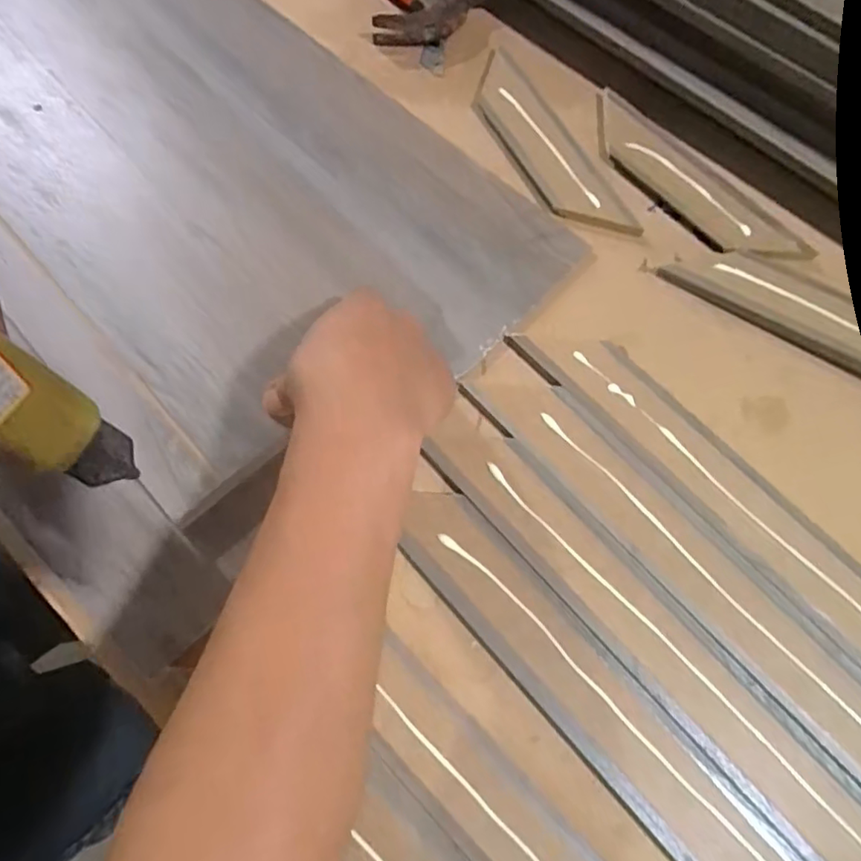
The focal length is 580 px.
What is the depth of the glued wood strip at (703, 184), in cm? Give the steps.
Endpoints: (597, 93), (800, 259)
Real size: about 18.5 cm
Apparent size = sqrt((800 - 597)^2 + (259 - 93)^2) = 262 px
Distance from the camera = focal length * real size / apparent size = 580 * 18.5 / 262 = 41.0 cm
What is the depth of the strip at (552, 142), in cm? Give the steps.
Endpoints: (493, 50), (636, 236)
Real size: about 17.0 cm
Apparent size = sqrt((636 - 493)^2 + (236 - 50)^2) = 235 px
Distance from the camera = focal length * real size / apparent size = 580 * 17.0 / 235 = 42.0 cm
